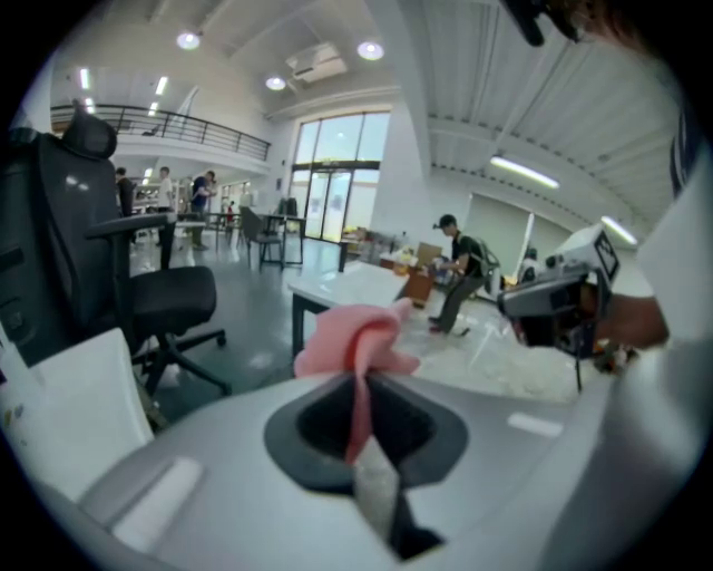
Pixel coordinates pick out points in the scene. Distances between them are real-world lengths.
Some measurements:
The point at (233, 263) lies at a distance from the point at (349, 219) of about 3.42 m.
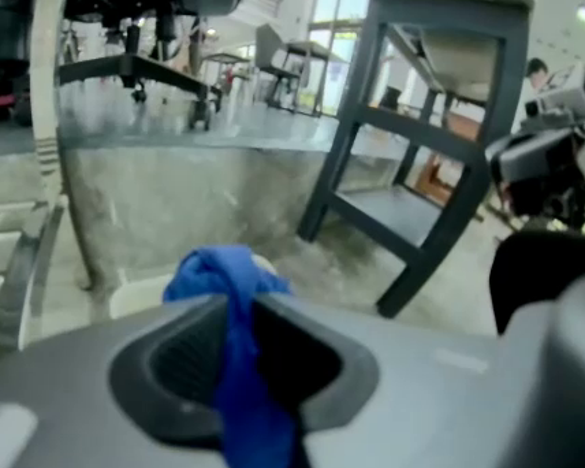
The point at (204, 152) lies at a distance from the point at (342, 225) of about 0.65 m.
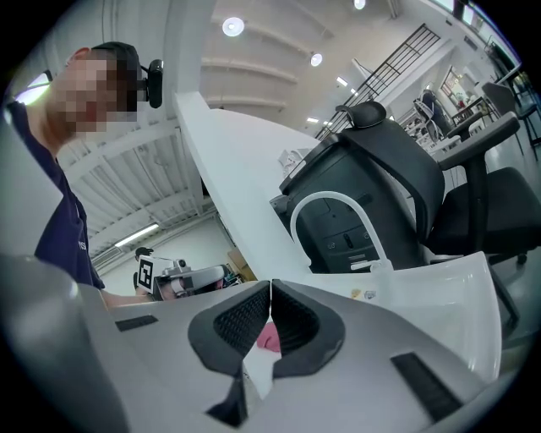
The point at (374, 264) lies at a distance from the point at (316, 119) of about 6.31 m.
